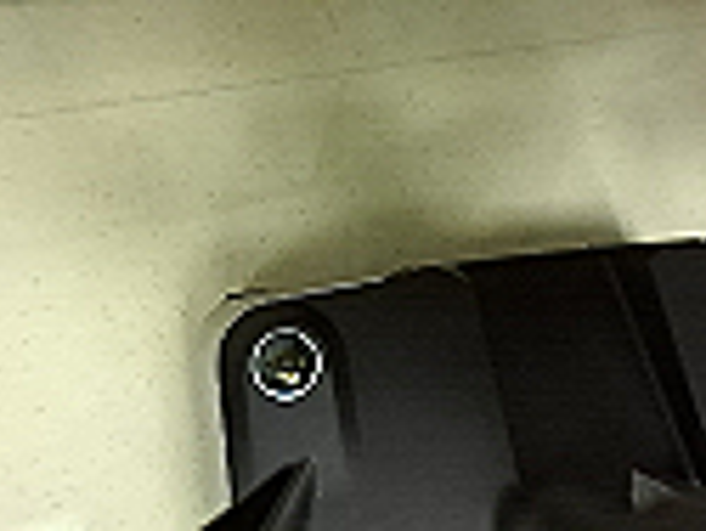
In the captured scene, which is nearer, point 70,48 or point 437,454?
point 437,454

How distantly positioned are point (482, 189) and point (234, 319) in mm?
516

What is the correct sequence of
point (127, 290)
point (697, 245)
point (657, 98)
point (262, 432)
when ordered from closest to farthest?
point (262, 432) → point (697, 245) → point (127, 290) → point (657, 98)

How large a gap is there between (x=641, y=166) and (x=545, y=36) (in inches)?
11.14

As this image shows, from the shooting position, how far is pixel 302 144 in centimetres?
76.1

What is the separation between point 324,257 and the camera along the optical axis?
739 millimetres

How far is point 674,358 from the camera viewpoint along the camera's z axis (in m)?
0.47

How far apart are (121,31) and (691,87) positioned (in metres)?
0.97

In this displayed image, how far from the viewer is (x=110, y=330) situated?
2.230 feet

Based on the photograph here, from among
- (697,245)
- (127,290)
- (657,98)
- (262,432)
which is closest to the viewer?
(262,432)

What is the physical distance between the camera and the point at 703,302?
49.5 centimetres

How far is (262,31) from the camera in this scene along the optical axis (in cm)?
77.7

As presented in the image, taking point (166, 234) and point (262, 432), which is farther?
point (166, 234)

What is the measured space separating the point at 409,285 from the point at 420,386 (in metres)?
0.09

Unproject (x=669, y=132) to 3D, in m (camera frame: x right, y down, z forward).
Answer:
(0.574, -0.242, 0.892)

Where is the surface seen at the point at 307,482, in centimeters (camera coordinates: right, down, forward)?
(-1.1, 5.5, 13.1)

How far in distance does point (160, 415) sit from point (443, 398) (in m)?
0.41

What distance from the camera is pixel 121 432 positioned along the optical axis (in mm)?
661

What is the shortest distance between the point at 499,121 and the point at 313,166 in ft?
1.05

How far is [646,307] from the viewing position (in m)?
0.50

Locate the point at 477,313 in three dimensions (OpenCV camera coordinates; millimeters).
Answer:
(110, 42, 445)

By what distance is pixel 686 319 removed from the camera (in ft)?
1.59

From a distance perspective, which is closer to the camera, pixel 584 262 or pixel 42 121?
pixel 584 262
